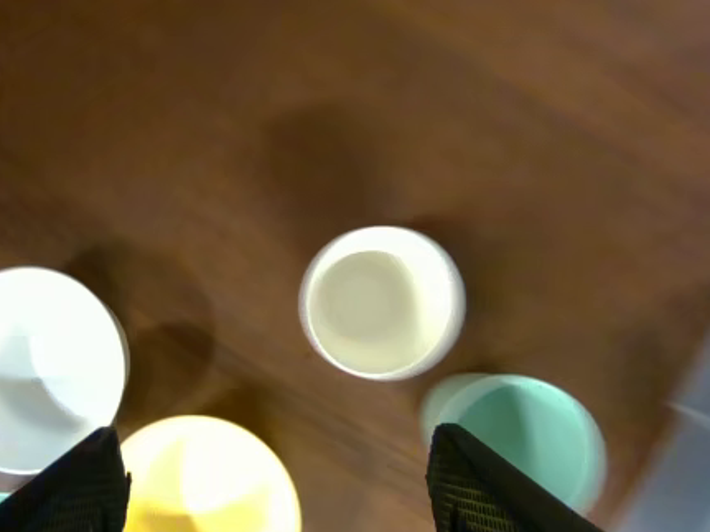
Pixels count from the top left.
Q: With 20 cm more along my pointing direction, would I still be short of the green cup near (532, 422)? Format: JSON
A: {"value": false}
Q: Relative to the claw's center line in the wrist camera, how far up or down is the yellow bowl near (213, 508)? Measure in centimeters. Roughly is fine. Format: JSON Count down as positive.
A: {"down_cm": 22}
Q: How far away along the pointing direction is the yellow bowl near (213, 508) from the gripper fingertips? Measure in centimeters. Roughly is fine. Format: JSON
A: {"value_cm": 17}
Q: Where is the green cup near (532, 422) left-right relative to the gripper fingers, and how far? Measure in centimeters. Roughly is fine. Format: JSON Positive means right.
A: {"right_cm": 15}
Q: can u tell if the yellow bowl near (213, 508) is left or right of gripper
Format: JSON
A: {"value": "left"}
